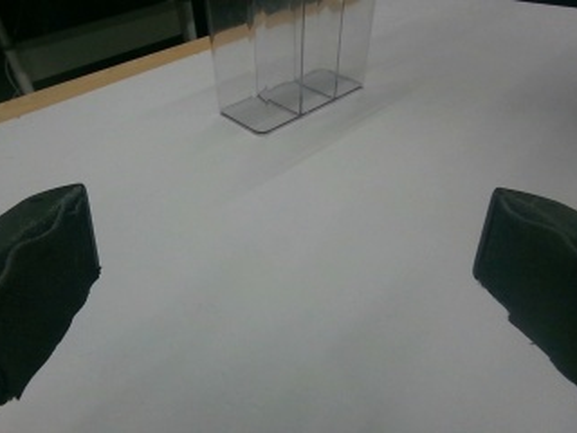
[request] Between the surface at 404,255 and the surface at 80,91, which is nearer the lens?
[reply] The surface at 404,255.
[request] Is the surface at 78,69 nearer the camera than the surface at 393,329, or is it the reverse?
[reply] The surface at 393,329.
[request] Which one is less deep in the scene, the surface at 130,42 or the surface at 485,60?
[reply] The surface at 485,60.
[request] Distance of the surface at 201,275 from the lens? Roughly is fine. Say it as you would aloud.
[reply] Two hundred three millimetres.
